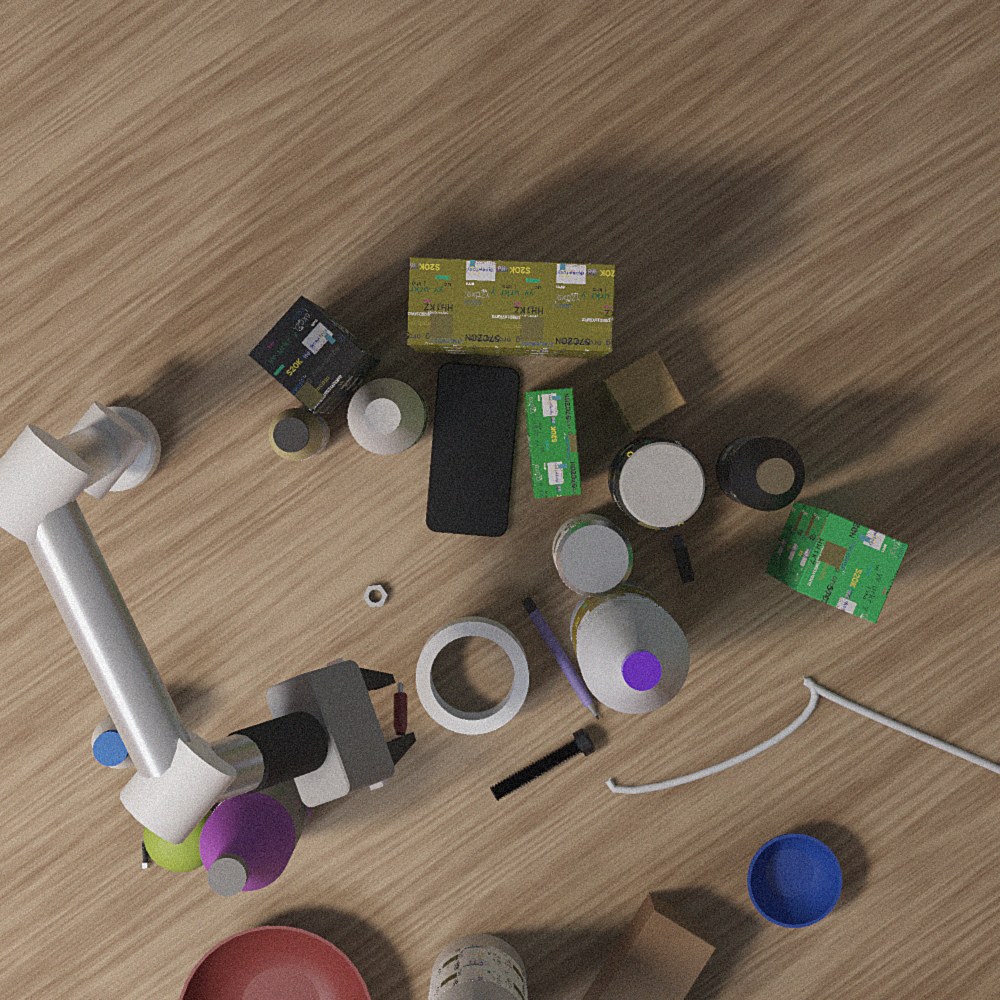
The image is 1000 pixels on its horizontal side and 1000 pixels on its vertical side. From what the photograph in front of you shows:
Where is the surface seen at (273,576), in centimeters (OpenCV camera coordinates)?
(-20.7, 7.0, 187.0)

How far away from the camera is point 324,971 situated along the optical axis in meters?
1.875

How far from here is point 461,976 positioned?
174.8 cm

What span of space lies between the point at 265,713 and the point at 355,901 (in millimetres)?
192

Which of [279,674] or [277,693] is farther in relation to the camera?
[279,674]

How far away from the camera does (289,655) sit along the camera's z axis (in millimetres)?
1873

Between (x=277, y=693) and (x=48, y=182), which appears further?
(x=48, y=182)

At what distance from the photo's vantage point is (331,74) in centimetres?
185.1

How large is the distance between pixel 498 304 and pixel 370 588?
0.345 metres

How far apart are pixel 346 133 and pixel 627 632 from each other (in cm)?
55.5

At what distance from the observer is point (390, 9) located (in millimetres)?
1849

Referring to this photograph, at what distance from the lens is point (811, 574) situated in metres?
1.673

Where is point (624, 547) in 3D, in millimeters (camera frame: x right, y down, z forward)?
(106, 40, 1747)

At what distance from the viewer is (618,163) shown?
1.855 metres

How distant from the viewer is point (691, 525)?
186.9 centimetres

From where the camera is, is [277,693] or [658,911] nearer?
[277,693]

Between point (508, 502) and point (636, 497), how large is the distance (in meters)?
0.171
